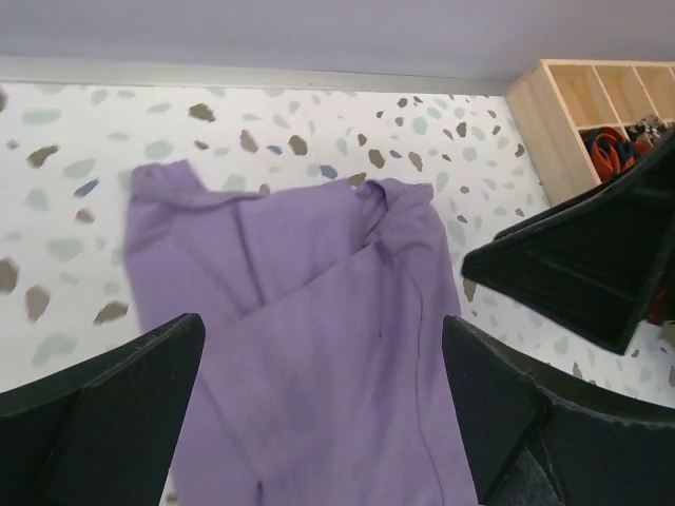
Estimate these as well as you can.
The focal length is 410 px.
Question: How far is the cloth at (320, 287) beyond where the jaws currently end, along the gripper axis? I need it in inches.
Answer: 3.6 in

